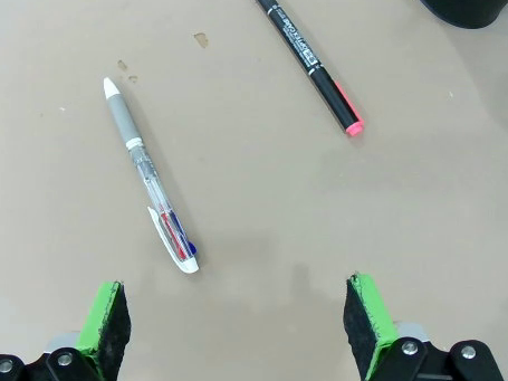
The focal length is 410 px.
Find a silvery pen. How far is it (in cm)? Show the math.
Location: (150, 179)
Endpoints: (103, 86), (192, 273)
Span in pixels = √((192 − 103)² + (273 − 86)²) = 207 px
Actual span ≈ 13.7 cm
Depth = focal length × actual span / span in pixels = 410 × 13.7 / 207 = 27.1 cm
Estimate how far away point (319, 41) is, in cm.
25.4
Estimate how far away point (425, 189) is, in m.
0.23
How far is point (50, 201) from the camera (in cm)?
27.0
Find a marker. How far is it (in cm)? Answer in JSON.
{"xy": [303, 53], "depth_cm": 24.8}
